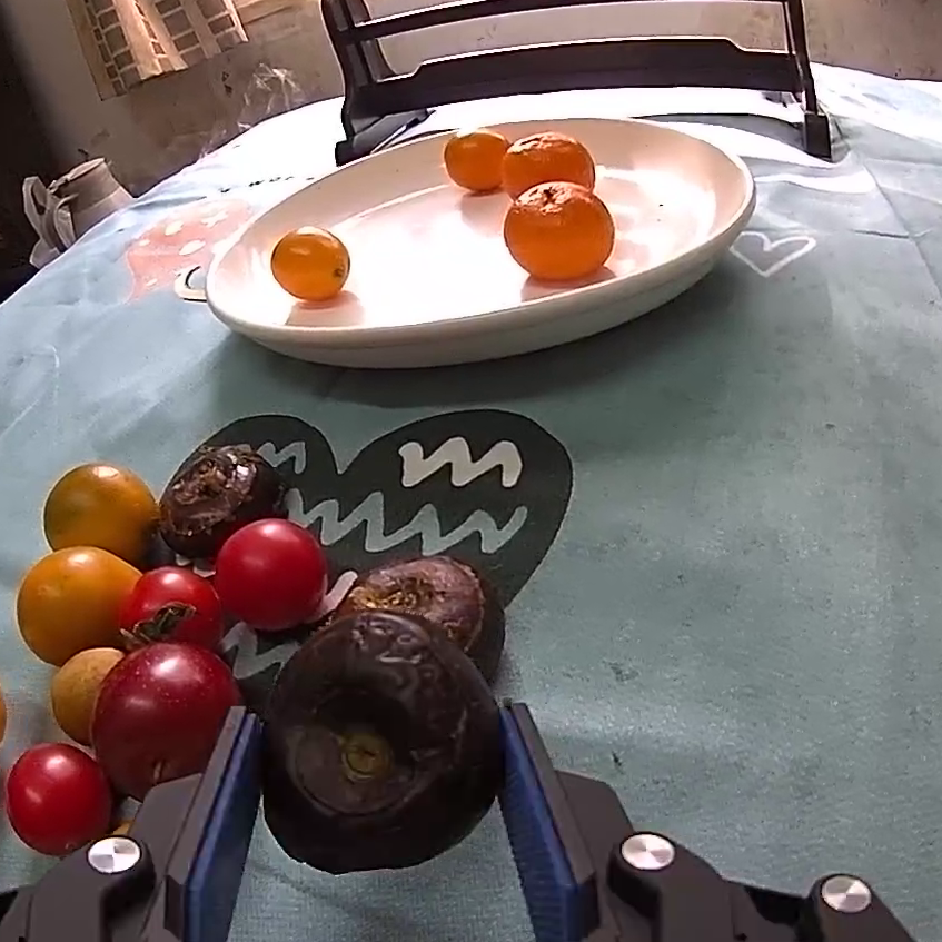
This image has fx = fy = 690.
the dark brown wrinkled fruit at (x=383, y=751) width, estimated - 40mm
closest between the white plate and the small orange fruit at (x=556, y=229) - The small orange fruit
